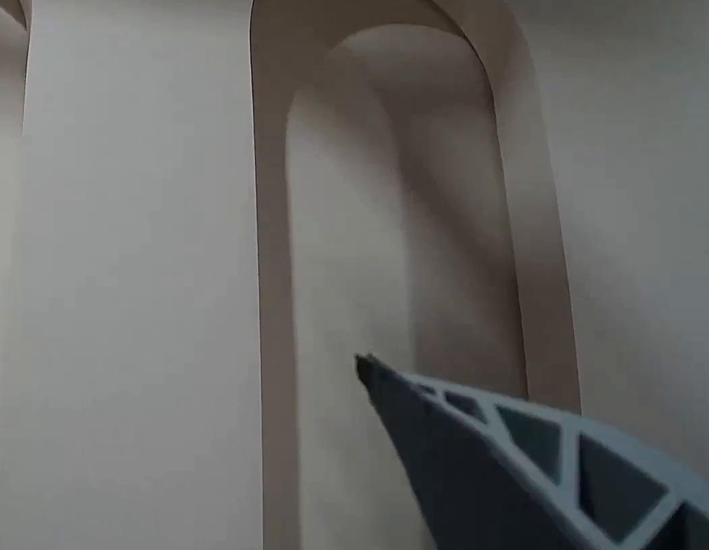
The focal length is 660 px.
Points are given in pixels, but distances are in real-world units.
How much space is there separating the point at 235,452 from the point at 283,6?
1.150 m

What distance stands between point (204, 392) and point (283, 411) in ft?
1.019

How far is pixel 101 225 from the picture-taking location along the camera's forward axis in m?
1.227

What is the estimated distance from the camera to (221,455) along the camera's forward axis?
50.17 inches

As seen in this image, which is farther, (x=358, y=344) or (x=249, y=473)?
(x=358, y=344)

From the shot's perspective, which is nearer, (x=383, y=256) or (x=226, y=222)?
(x=226, y=222)

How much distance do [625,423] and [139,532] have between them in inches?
46.13

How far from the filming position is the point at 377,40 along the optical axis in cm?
184.0

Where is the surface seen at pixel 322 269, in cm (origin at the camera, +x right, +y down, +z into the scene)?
(-6.8, -0.8, 165.0)

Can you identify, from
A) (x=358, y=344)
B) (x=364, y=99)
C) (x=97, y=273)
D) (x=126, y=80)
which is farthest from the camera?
(x=364, y=99)

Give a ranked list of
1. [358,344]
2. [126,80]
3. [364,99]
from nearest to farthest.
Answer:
[126,80]
[358,344]
[364,99]

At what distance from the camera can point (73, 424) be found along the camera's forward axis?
1.153 metres

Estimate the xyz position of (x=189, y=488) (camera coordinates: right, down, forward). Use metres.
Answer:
(-0.292, 0.408, 1.236)

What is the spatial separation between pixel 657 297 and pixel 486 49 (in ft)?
2.627

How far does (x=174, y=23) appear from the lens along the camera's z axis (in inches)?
53.77

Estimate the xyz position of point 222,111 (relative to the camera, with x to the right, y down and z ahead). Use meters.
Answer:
(-0.264, -0.345, 1.384)

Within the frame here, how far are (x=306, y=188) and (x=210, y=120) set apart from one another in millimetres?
369

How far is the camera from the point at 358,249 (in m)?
1.705

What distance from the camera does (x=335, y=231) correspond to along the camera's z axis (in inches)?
66.27

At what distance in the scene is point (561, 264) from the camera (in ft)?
5.718

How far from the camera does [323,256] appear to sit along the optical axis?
1657 mm

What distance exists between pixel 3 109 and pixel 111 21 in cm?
33.2

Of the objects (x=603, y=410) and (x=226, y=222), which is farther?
(x=603, y=410)
